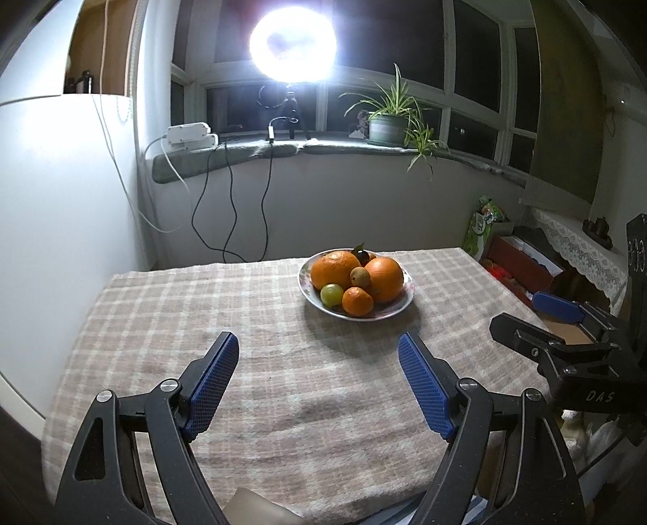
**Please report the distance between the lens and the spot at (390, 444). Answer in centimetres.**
18.9

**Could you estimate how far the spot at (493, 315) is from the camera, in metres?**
0.347

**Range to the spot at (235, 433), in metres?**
0.194

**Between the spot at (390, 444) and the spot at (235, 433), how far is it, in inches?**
5.9

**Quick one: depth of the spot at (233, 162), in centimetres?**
58.9

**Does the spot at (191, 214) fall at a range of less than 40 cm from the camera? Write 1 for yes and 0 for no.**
0

